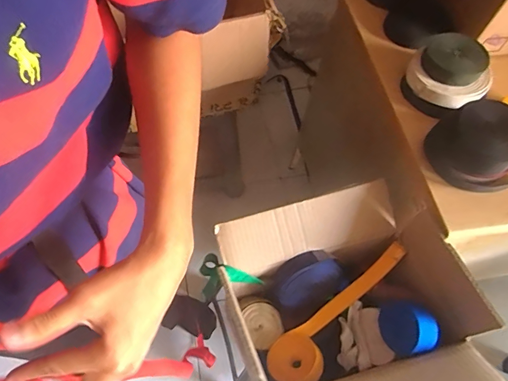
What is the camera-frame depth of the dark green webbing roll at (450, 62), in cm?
60.9
